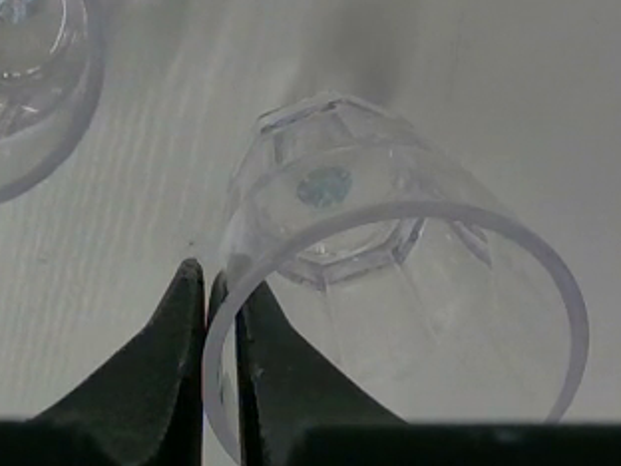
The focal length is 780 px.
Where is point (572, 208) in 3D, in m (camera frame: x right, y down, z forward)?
(0.077, -0.008, 0.241)

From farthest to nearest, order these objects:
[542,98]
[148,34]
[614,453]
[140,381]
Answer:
[542,98] → [148,34] → [140,381] → [614,453]

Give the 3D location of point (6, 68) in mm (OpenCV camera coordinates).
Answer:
(-81, -44, 199)

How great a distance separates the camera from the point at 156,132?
0.212m

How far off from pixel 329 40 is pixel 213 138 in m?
0.042

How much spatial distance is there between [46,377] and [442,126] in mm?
140

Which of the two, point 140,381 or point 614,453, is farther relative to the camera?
point 140,381

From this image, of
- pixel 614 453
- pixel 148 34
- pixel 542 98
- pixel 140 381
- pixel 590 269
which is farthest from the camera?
pixel 590 269

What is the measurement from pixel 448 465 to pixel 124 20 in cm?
18.5

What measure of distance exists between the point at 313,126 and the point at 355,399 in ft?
0.447

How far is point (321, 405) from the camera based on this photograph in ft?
0.271

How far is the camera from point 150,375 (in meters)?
0.090

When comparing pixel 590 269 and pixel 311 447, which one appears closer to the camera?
pixel 311 447

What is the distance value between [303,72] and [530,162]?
73 millimetres

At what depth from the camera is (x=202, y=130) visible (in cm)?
21.4

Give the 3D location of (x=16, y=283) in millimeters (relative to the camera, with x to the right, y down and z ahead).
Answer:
(-86, 15, 222)

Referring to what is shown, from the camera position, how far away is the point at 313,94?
0.215 meters

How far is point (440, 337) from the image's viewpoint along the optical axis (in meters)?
0.242

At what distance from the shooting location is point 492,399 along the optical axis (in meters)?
0.253

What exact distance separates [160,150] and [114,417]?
0.144 meters

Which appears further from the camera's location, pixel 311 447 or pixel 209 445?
pixel 209 445

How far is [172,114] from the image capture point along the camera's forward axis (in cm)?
21.1

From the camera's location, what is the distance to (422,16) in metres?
0.212
